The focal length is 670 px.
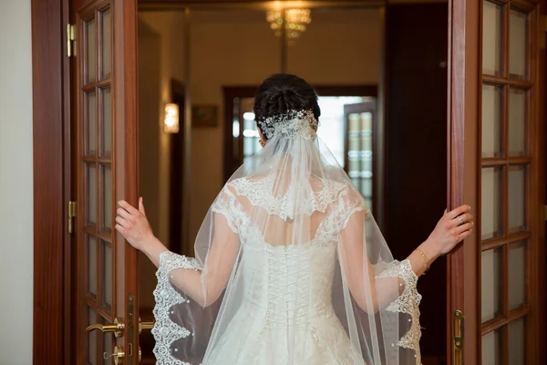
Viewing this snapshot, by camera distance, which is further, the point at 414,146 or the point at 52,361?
the point at 414,146

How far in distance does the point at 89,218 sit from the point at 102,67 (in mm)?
575

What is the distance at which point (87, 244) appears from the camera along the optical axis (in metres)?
2.55

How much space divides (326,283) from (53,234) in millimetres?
1145

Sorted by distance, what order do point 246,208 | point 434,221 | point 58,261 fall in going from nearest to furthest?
1. point 246,208
2. point 58,261
3. point 434,221

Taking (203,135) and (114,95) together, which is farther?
(203,135)

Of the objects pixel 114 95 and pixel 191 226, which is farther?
pixel 191 226

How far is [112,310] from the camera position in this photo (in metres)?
2.18

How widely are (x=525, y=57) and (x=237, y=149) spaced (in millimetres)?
3865

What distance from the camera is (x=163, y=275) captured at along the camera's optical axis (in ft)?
7.18

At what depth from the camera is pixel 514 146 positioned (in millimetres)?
2281

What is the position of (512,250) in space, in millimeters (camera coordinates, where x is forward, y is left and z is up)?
(2283, -816, -231)

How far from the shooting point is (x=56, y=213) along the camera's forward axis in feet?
8.59

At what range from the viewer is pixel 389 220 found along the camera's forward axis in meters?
5.46

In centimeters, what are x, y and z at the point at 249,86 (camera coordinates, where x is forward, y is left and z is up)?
(589, 21, 85)

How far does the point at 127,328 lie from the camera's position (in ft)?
6.93

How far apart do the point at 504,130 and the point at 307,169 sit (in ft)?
2.22

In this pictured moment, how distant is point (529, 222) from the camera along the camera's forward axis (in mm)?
2330

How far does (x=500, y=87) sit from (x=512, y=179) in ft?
1.06

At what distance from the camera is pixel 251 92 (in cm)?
592

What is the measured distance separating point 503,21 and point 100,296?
1.67m

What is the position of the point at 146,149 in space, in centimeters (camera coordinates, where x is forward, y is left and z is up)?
(567, 108, 28)

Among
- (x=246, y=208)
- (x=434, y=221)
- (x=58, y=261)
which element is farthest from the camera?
(x=434, y=221)
